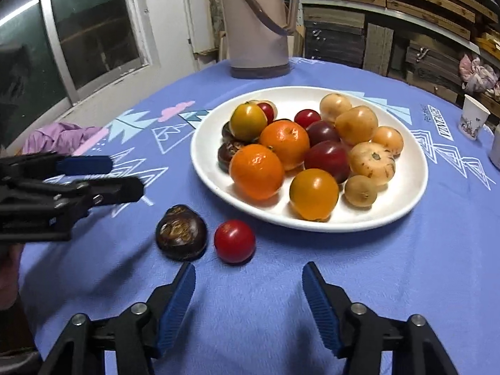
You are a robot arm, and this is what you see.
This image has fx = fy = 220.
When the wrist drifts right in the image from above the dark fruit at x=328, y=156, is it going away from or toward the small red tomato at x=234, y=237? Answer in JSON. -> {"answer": "away from"}
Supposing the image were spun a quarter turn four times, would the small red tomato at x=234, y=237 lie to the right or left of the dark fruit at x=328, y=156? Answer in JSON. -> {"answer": "left"}
